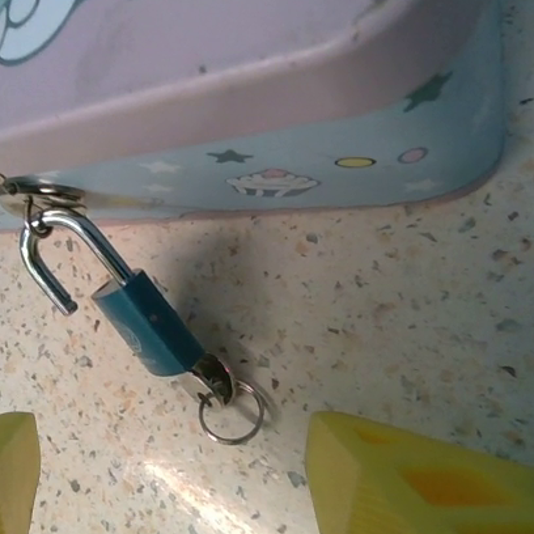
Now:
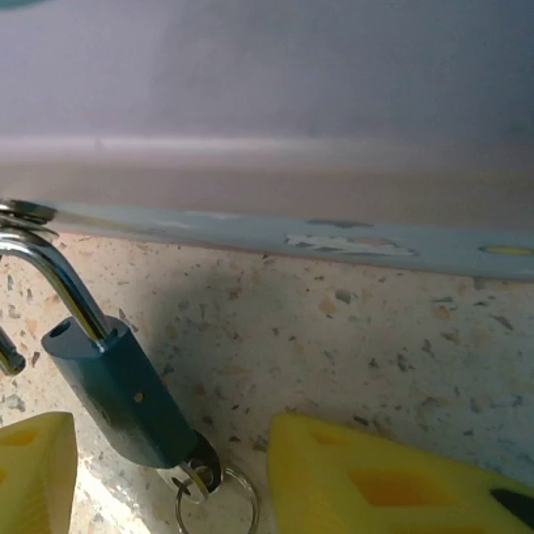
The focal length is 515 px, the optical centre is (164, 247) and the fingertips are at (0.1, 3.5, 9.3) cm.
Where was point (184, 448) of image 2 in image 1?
[197, 357]
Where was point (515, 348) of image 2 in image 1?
[440, 255]
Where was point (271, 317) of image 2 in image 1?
[262, 263]
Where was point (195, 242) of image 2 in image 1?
[196, 212]
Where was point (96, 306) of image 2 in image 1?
[121, 258]
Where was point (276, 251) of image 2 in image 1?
[254, 209]
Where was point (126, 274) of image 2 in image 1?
[156, 249]
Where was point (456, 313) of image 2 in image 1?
[394, 236]
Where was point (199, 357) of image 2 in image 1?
[213, 303]
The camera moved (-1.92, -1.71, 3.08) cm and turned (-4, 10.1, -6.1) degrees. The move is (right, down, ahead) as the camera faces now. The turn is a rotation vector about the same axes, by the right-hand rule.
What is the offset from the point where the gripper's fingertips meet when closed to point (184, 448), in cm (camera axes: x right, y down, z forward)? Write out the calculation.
In image 1: (197, 357)
Lens distortion: small
Corrected for the turn = (197, 357) rotated by (4, -10.1, 6.1) degrees = (96, 318)
Parallax in y = 318 − 448 = -130 px
Pixels from centre = 318 − 247 = 71 px
Depth = (focal length × move down − pixels from centre × move ahead) / parallax = (515 × (-1.71) − 71 × 3.08) / (-130) = (-880.65 − 218.68) / (-130) = -1099.33 / (-130) = 8.5 cm
Right of the camera = (x − centre x) × depth / focal length = (184 − 164) × 8.5 / 515 = 0.3 cm
Down from the camera = (y − centre y) × depth / focal length = (448 − 247) × 8.5 / 515 = 3.3 cm
Offset = (right, down, depth) − fingertips = (0.3, 3.3, 8.5) − (0.1, 3.5, 9.3) = (0.2, -0.2, -0.8) cm
Between the fingers? yes
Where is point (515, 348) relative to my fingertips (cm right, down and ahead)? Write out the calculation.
In image 1: (440, 255)
Lens distortion: small
Corrected for the turn = (440, 255) rotated by (4, -10.1, 6.1) degrees = (332, 242)
Parallax in x = 332 − 515 = -183 px
Pixels from centre = 332 − 164 = 168 px
Depth = (focal length × move right − pixels from centre × move ahead) / parallax = (515 × (-1.92) − 168 × 3.08) / (-183) = (-988.8 − 517.44) / (-183) = -1506.24 / (-183) = 8.2 cm
Right of the camera = (x − centre x) × depth / focal length = (515 − 164) × 8.2 / 515 = 5.6 cm
Down from the camera = (y − centre y) × depth / focal length = (348 − 247) × 8.2 / 515 = 1.6 cm
Offset = (right, down, depth) − fingertips = (5.6, 1.6, 8.2) − (0.1, 3.5, 9.3) = (5.5, -1.9, -1.1) cm
Between the fingers? no
